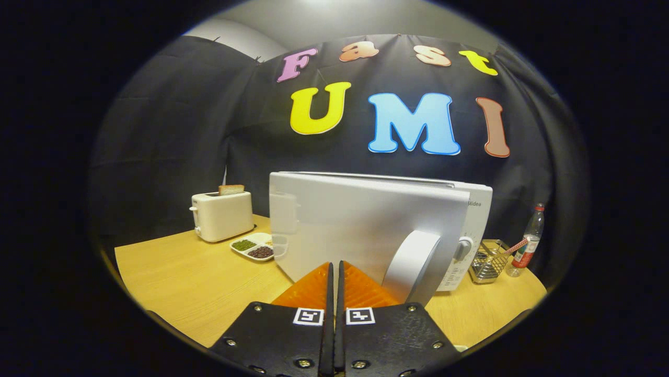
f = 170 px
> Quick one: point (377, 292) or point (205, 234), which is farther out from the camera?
point (205, 234)
